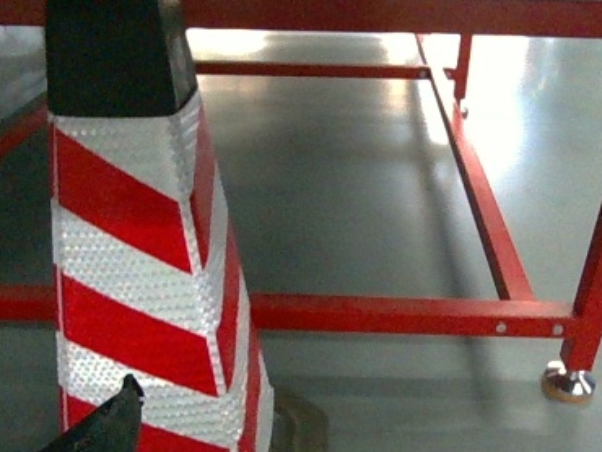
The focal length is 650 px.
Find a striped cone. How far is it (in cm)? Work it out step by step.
Position in the image: (152, 296)
Opposite edges: (53, 213), (224, 198)
Span in the image = sqrt((224 - 53)^2 + (213 - 198)^2) = 172 px
Actual span ≈ 16.1 cm
Depth = focal length * actual span / span in the image = 650 * 16.1 / 172 = 60.8 cm
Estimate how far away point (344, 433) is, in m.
0.905
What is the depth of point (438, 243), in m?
1.355
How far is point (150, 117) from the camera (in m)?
0.509
